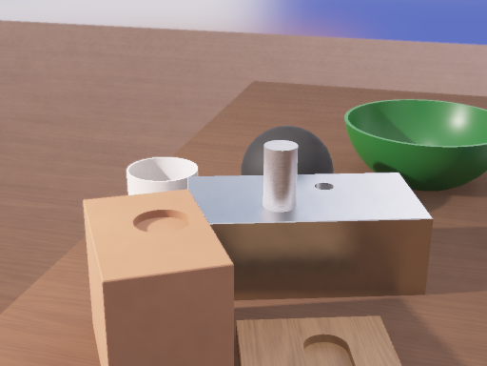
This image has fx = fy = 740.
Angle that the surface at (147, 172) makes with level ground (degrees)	89
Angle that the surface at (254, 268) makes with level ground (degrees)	90
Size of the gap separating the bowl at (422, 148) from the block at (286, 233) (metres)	0.061
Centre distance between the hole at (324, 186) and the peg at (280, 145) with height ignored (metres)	0.043
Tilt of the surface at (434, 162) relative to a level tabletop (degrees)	68
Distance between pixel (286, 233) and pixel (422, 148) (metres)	0.172
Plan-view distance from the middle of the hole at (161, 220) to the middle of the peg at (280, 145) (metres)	0.098
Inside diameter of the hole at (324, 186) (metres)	0.012
